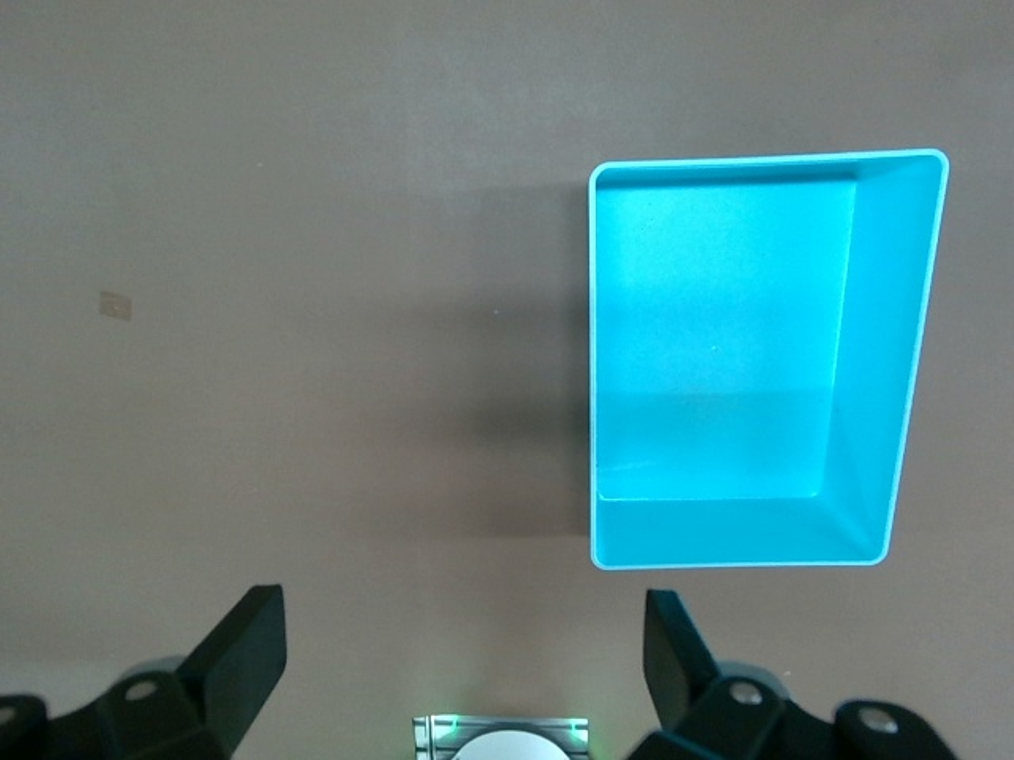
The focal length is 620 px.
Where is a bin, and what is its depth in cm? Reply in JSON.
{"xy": [753, 364], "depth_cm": 55.4}
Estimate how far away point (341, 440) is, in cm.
59.5
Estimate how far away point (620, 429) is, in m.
0.577
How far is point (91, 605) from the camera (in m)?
0.663
